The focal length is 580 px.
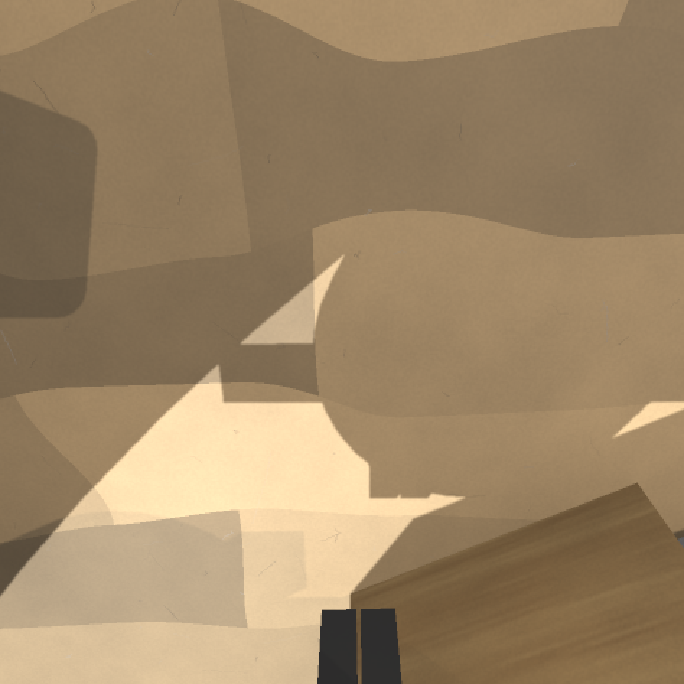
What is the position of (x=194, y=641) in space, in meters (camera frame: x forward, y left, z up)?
(0.189, 0.048, -0.098)

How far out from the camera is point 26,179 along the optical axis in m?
0.132

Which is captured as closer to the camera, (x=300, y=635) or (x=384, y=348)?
(x=384, y=348)

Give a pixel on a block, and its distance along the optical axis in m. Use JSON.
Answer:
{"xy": [572, 642], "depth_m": 0.130}

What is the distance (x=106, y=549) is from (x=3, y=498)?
32 millimetres

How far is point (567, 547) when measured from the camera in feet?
0.502

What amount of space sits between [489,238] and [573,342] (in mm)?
35

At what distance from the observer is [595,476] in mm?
159

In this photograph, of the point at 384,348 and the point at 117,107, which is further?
the point at 384,348

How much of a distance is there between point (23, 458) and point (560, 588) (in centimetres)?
14.7

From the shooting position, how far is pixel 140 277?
5.52 inches

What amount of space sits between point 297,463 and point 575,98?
4.42 inches

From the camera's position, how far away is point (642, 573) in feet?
0.446

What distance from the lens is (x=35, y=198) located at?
134 millimetres

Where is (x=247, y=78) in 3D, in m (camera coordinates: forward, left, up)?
(0.122, 0.020, 0.055)

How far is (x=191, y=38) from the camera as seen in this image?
11.9cm

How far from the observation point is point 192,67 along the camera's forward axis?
0.399 feet
